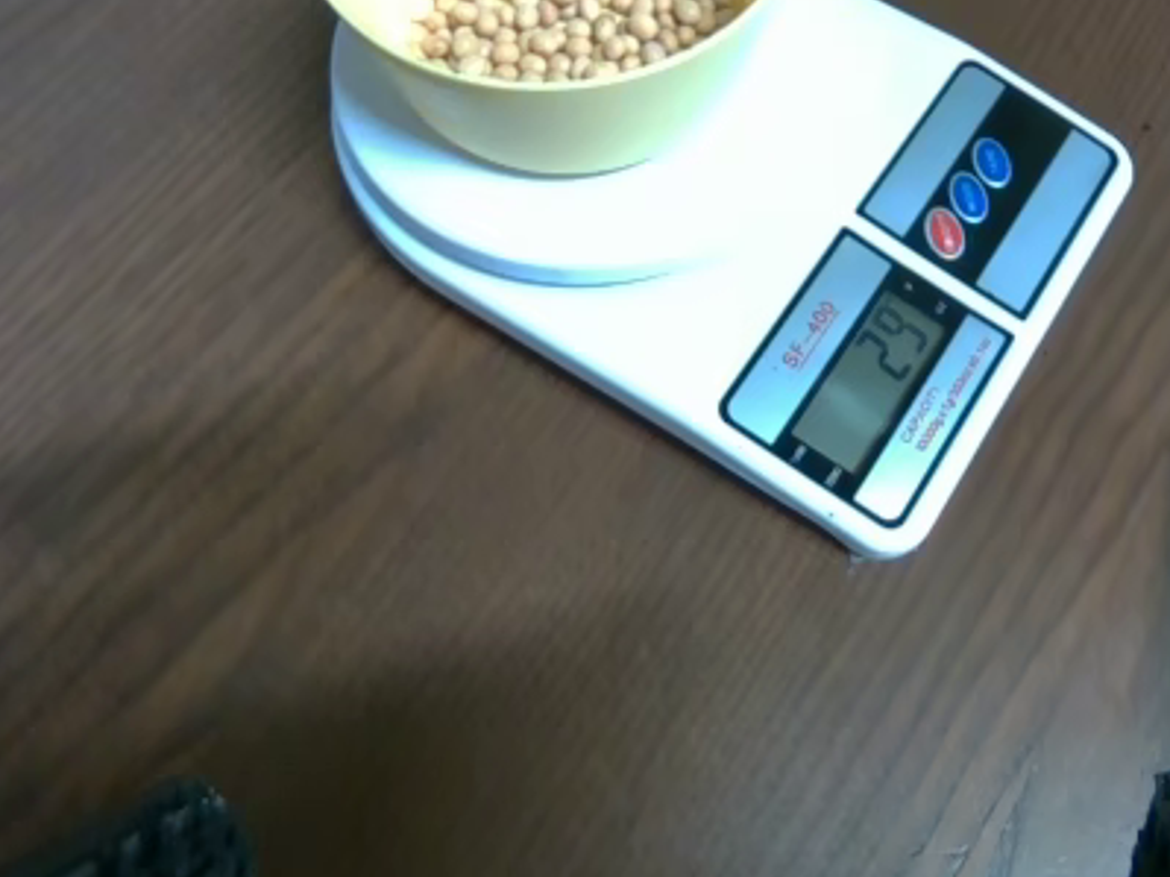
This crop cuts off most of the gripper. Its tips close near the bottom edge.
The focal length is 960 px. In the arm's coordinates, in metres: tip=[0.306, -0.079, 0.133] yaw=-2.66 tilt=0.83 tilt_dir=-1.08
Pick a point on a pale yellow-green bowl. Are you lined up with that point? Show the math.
Pale yellow-green bowl: at (552, 127)
Where the gripper would land if it went straight down: (696, 864)
Offset right in the image ≈ -0.034 m
Offset up in the image ≈ 0.155 m
Image right, in the arm's axes = (cos(yaw), sin(yaw)) = (cos(-2.66), sin(-2.66)) = (-0.886, -0.463)
Image up, in the arm's axes = (-sin(yaw), cos(yaw)) = (0.463, -0.886)
Move = offset right * image right + offset up * image up = -0.034 * (-0.886, -0.463) + 0.155 * (0.463, -0.886) = (0.102, -0.122) m
New position = tip + move = (0.306, -0.079) + (0.102, -0.122) = (0.408, -0.201) m
Length of the move = sqrt(0.102^2 + (-0.122)^2) = 0.159 m
Lined up (within 0.02 m)? 0.159 >= 0.02, so no
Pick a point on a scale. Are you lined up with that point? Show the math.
Scale: at (799, 283)
Where the gripper would land if it went straight down: (696, 864)
Offset right in the image ≈ 0.026 m
Offset up in the image ≈ 0.144 m
Image right, in the arm's axes = (cos(yaw), sin(yaw)) = (cos(-2.66), sin(-2.66)) = (-0.886, -0.463)
Image up, in the arm's axes = (-sin(yaw), cos(yaw)) = (0.463, -0.886)
Move = offset right * image right + offset up * image up = 0.026 * (-0.886, -0.463) + 0.144 * (0.463, -0.886) = (0.044, -0.140) m
New position = tip + move = (0.306, -0.079) + (0.044, -0.140) = (0.350, -0.219) m
Length of the move = sqrt(0.044^2 + (-0.140)^2) = 0.147 m
Lined up (within 0.02 m)? 0.147 >= 0.02, so no
